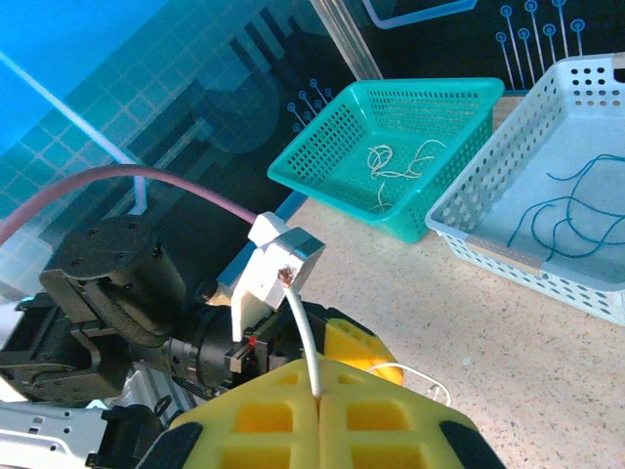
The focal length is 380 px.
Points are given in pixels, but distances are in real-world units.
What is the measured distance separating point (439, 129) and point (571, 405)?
0.449 metres

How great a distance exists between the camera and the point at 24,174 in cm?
58.2

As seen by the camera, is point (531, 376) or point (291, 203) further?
point (291, 203)

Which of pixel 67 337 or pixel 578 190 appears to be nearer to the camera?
pixel 67 337

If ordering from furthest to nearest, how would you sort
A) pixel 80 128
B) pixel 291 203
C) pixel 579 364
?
pixel 291 203
pixel 80 128
pixel 579 364

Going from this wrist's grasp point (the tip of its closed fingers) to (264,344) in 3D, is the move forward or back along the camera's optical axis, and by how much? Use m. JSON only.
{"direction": "forward", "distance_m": 0.135}

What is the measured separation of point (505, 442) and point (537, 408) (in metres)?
0.042

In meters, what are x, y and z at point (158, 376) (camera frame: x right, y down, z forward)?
(-0.281, 0.250, 0.688)

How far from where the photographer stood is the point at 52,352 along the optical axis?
25.3 cm

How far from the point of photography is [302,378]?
3.21 inches

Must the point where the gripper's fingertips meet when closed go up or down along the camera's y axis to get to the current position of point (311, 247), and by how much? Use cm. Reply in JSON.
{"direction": "up", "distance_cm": 2.9}

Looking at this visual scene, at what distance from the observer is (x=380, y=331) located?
48.8 cm

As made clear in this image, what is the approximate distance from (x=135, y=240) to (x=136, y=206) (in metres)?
0.505

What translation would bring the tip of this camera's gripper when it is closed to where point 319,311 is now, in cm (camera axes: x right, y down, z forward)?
(0.3, 1.8, 18.3)

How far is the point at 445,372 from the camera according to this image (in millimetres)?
408

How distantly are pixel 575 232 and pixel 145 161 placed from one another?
0.651 meters

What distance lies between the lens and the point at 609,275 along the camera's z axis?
373 millimetres

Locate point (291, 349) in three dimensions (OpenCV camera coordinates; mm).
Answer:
(-14, 69, 240)

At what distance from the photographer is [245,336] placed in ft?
0.796

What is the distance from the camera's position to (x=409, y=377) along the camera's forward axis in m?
0.429

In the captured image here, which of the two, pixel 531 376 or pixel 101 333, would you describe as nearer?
pixel 101 333

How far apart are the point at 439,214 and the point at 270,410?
417 millimetres

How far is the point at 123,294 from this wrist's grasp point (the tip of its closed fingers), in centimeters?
16.8

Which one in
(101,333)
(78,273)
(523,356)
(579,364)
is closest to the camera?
(78,273)

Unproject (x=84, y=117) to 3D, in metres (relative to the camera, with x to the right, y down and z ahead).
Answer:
(-0.366, -0.193, 0.604)

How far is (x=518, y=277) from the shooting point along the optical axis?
406 mm

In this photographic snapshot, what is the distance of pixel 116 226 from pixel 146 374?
0.571 m
